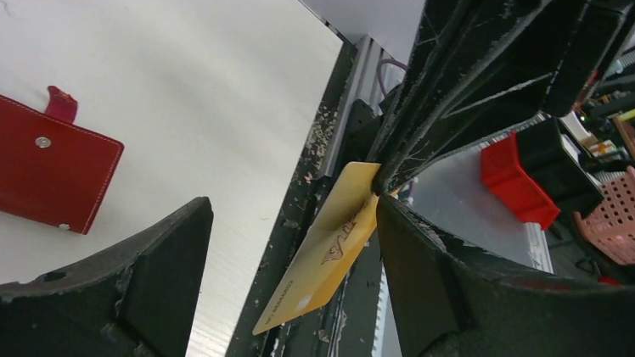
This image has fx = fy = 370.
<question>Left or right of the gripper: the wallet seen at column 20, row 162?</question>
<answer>Left</answer>
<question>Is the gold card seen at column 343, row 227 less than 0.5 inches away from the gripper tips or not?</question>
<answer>Nope</answer>
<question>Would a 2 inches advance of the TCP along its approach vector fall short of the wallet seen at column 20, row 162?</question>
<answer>Yep</answer>
